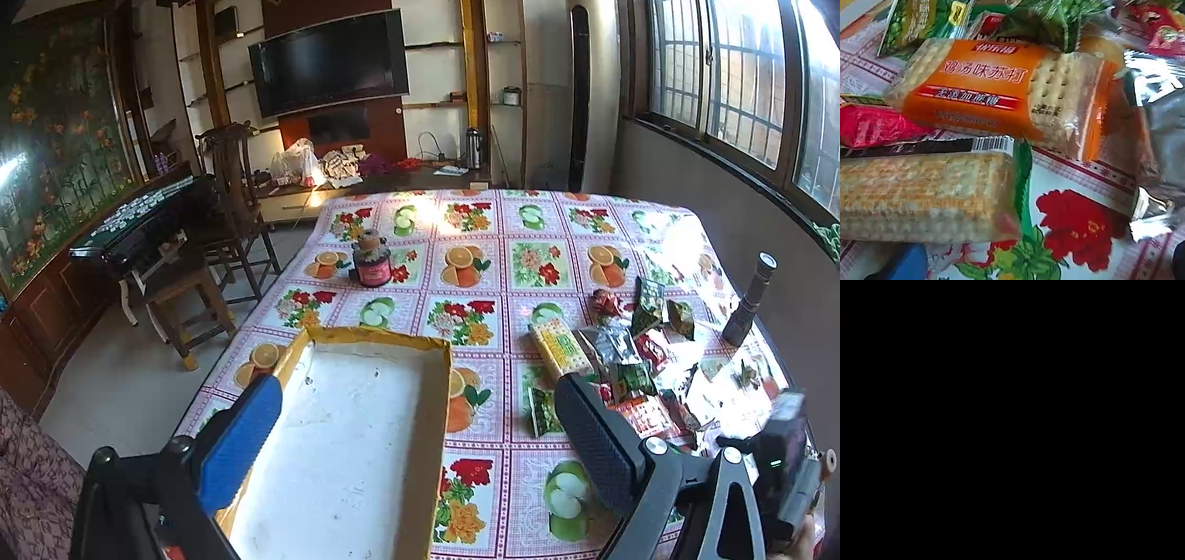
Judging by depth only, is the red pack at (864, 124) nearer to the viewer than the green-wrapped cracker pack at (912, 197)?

no

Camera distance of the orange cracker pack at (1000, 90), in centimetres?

13.8

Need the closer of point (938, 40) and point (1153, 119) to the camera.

point (1153, 119)

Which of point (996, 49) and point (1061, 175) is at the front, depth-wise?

point (1061, 175)

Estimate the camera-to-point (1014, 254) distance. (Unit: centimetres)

11.2

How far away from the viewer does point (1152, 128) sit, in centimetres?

11.5

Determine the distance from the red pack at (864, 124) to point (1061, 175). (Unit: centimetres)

9.2

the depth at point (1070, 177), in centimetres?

13.0

